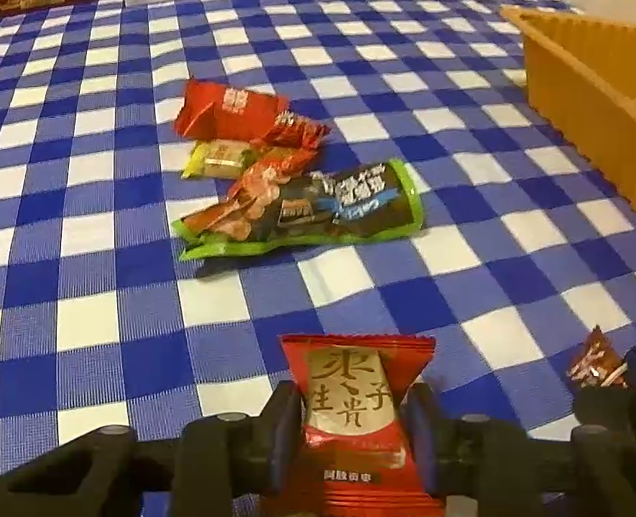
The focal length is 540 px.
- sensor-to-surface at (476,78) distance: 39.0 cm
- the surface at (376,155) compared to the surface at (346,390), nearer: The surface at (346,390)
- depth reading for the surface at (348,80): 37.0 cm
